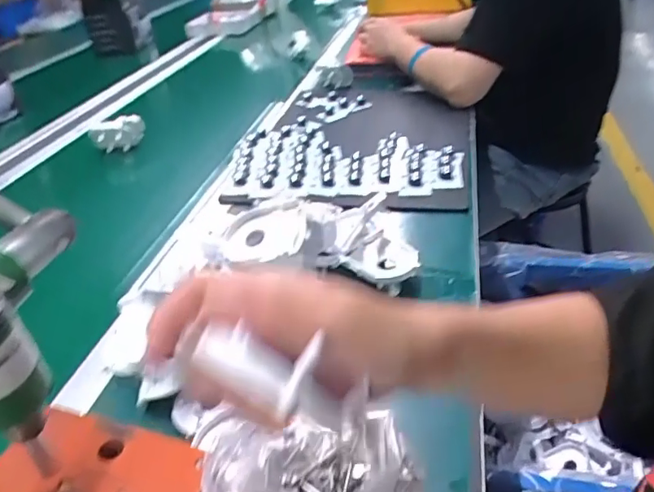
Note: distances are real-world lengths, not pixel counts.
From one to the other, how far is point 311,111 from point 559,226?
2.119ft

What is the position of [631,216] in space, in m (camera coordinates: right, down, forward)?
(0.715, -0.070, 1.224)

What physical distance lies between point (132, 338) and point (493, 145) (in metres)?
0.796

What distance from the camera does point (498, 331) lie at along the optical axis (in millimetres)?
294

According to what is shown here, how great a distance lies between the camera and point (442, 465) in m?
0.380

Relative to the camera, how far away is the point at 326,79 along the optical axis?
105.4 centimetres

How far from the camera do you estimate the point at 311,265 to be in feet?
1.814

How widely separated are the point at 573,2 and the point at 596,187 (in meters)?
0.467

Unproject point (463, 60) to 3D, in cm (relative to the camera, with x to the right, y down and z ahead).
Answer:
(22.8, -30.9, 87.1)

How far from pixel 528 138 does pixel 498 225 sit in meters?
0.206

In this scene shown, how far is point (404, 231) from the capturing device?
0.625 metres

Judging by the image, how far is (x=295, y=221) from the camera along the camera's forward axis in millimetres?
524

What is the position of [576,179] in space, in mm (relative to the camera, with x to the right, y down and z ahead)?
(532, -141, 1112)

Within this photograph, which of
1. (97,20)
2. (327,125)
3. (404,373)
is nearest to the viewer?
(404,373)

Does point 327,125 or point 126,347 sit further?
point 327,125

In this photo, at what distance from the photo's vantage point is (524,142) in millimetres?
1060

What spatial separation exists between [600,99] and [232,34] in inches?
39.57

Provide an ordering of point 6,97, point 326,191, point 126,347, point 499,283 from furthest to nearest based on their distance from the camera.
1. point 6,97
2. point 499,283
3. point 326,191
4. point 126,347

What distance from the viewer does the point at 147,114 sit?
198.9 cm

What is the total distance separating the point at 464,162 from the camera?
0.767 meters

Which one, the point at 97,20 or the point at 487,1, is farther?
the point at 97,20

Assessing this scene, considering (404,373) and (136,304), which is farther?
(136,304)

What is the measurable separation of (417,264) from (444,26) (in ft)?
2.587
